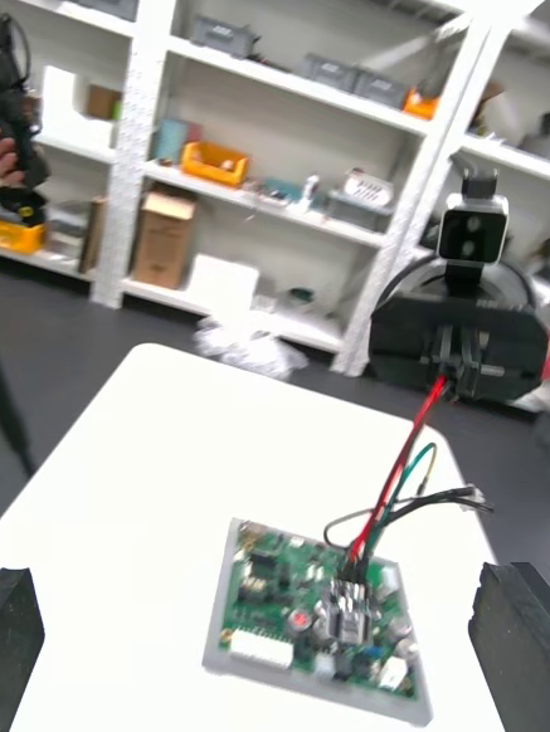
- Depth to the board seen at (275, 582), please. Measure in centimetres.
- 48.2 cm from the camera.
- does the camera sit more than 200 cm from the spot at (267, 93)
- Yes
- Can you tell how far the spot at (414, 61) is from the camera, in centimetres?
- Around 261.9 cm.
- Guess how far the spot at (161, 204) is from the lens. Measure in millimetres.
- 2578 mm from the camera.
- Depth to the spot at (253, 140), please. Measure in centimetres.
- It's about 274.0 cm away.
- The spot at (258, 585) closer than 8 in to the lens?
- No
